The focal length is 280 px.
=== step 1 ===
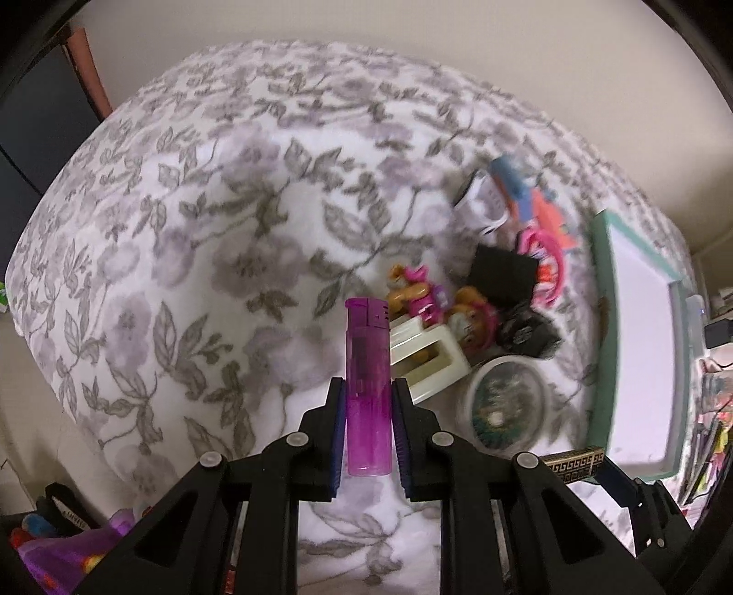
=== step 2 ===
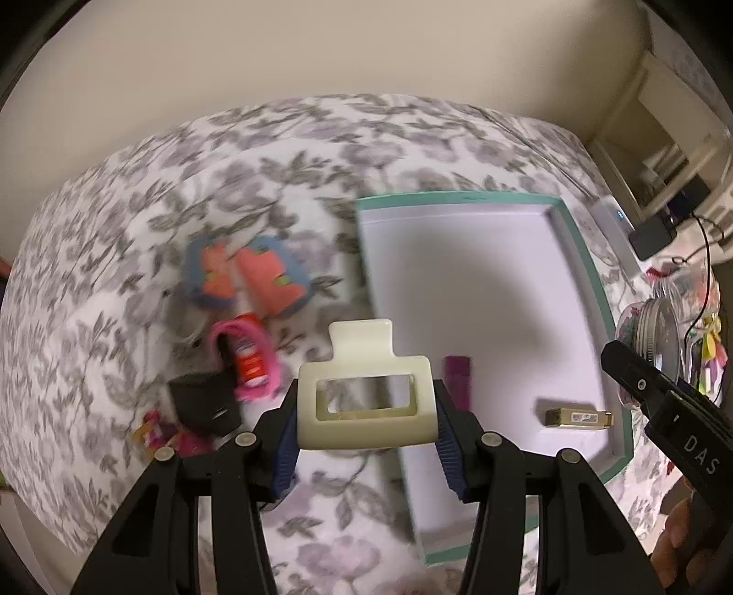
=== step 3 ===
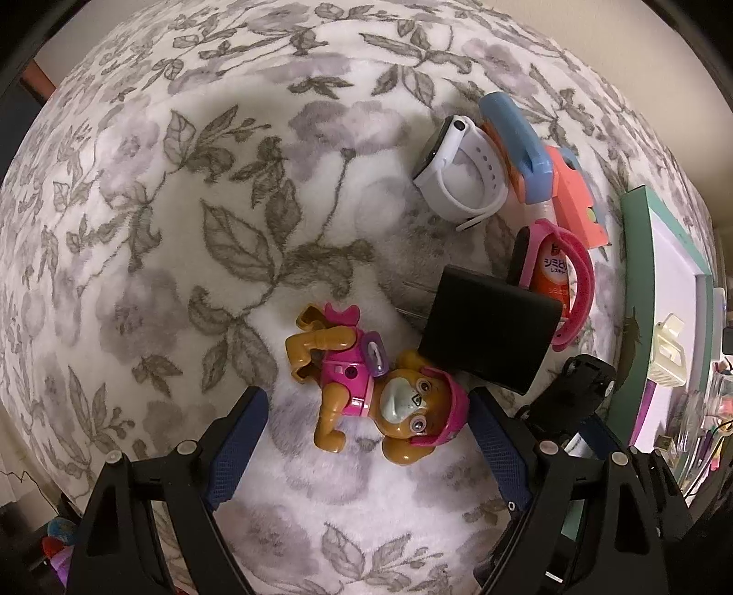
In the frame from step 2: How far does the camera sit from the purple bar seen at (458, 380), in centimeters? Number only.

19.6

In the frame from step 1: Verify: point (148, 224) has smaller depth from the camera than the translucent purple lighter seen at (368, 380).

Nope.

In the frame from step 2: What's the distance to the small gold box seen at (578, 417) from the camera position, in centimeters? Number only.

17.4

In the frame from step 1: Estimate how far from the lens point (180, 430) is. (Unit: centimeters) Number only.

16.9

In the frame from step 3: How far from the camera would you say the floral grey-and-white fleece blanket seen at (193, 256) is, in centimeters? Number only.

12.5

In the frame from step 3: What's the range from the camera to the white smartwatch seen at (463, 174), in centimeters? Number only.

13.8

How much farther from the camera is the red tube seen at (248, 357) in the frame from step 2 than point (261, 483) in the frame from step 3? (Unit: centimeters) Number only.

6.8

